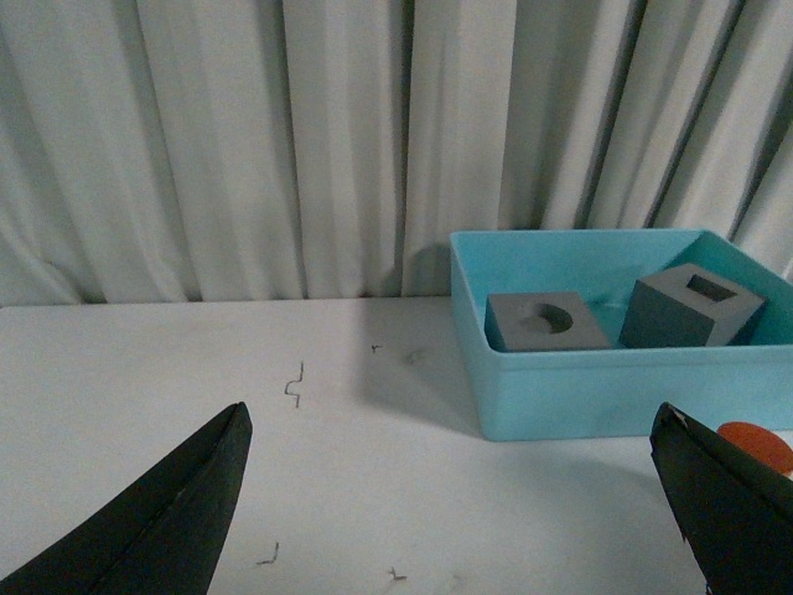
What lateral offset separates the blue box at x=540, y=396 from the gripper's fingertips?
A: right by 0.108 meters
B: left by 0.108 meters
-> A: right by 0.108 meters
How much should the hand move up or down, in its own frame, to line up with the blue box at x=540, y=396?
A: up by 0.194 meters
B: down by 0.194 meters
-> B: down by 0.194 meters
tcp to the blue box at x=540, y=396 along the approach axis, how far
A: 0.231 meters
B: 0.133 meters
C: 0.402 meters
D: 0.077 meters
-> A: 0.231 meters
